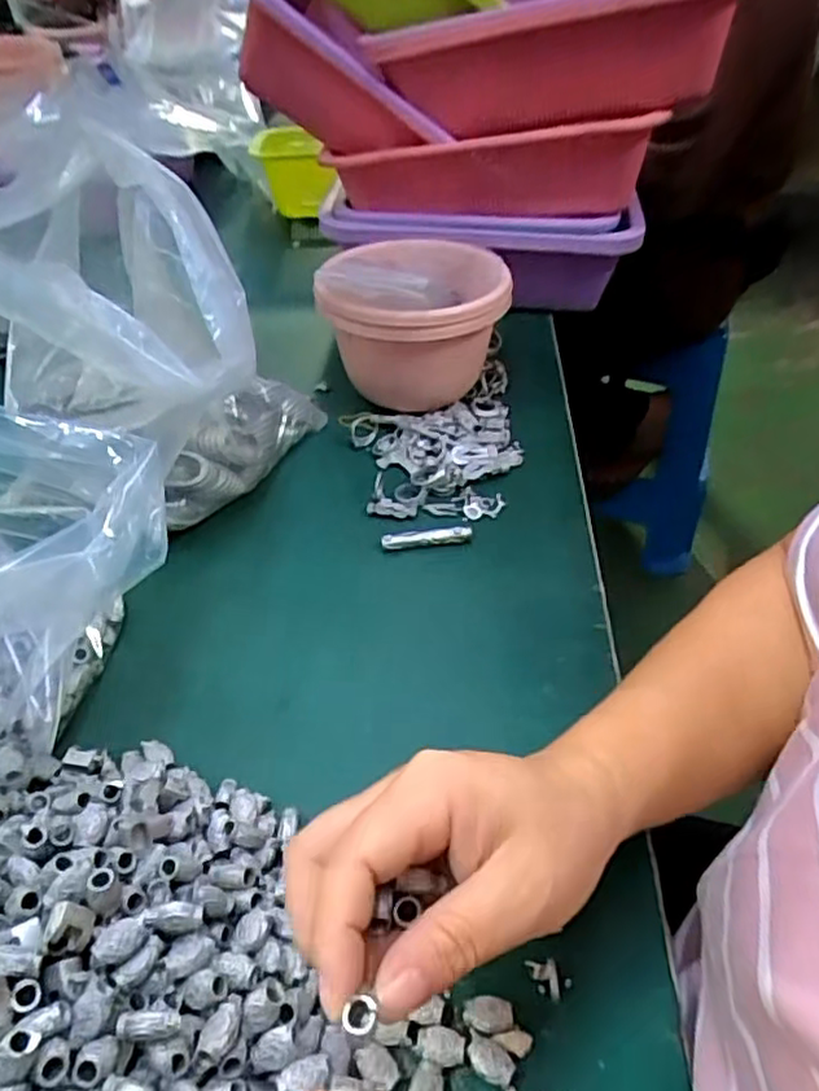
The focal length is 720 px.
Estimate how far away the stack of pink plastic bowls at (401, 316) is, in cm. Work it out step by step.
Endpoints: (314, 300), (512, 300)
True span ≈ 15.5 cm
Span in the image = 512 - 314 = 198 px
Distance = focal length · true span / span in the image = 720 · 15.5 / 198 = 56.4 cm
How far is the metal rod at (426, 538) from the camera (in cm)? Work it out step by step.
Endpoints: (380, 544), (473, 533)
True span ≈ 6.2 cm
Span in the image = √((473 - 380)² + (544 - 533)²) = 94 px
Distance = focal length · true span / span in the image = 720 · 6.2 / 94 = 47.5 cm
